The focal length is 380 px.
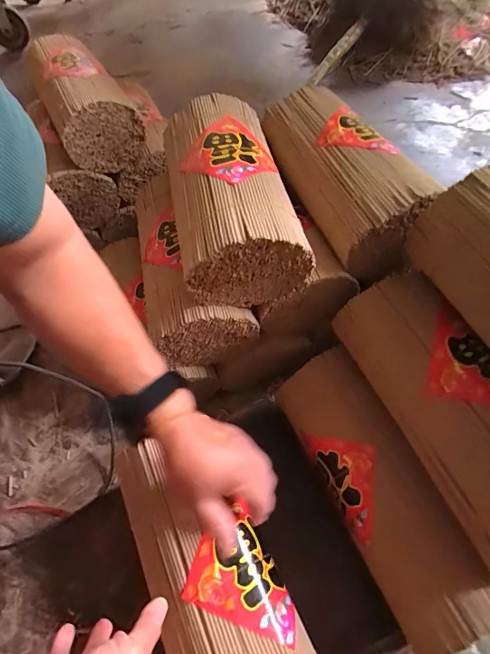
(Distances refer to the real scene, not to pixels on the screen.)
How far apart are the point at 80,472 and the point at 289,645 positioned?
0.368m

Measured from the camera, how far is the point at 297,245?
40.6 cm

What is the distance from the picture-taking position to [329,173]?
0.498 m

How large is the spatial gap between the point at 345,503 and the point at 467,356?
21.3 cm

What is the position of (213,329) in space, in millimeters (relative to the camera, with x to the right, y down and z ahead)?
(-40, 3, 480)

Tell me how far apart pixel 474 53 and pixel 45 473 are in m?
1.786

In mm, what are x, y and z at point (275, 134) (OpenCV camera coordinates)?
(48, -305, 594)

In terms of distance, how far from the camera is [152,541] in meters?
0.412

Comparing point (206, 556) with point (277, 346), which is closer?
point (206, 556)

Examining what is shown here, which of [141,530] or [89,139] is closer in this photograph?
[141,530]

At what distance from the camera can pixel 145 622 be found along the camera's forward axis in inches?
11.72

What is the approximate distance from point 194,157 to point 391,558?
54.3 centimetres

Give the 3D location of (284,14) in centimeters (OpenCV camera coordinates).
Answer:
(15.4, -122.5, 147.2)

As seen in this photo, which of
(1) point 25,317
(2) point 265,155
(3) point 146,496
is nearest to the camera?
(1) point 25,317

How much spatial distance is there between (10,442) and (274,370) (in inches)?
17.10

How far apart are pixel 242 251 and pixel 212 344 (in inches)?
6.39

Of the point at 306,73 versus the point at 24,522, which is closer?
the point at 24,522

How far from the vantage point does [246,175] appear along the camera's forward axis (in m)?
0.457

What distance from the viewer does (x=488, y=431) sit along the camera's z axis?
35.2 cm

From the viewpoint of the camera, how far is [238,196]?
1.420 feet

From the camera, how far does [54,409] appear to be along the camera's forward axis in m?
0.619

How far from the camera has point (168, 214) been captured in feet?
1.965

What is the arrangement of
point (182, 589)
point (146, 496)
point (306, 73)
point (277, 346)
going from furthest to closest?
1. point (306, 73)
2. point (277, 346)
3. point (146, 496)
4. point (182, 589)
